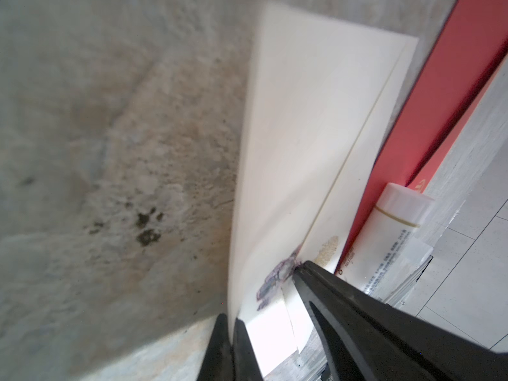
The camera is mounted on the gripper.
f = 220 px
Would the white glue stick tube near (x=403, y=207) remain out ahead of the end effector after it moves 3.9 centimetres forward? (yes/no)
yes
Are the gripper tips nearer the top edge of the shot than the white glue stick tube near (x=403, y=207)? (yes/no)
No.
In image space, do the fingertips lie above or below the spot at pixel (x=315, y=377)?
The fingertips appear above the spot at pixel (x=315, y=377) in the image.
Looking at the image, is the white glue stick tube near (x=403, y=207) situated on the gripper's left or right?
Going by the photo, right.
